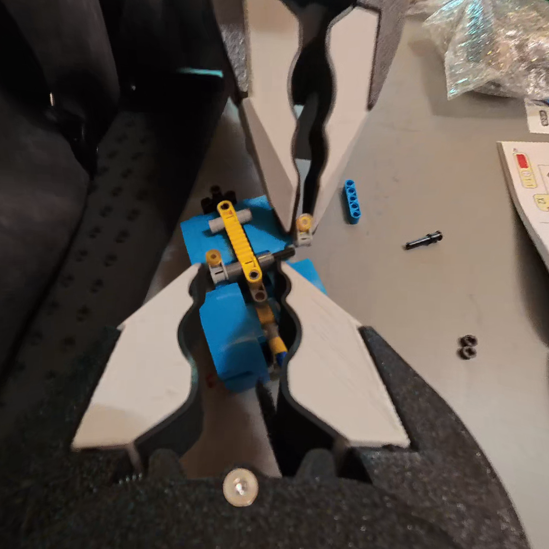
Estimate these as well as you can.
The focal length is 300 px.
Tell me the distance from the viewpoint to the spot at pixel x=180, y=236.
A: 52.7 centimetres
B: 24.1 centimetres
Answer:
B: 24.1 centimetres
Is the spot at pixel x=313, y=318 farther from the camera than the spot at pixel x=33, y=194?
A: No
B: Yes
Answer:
A: No
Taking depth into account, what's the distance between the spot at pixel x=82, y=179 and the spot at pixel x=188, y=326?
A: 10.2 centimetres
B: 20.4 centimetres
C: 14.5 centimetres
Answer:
B: 20.4 centimetres
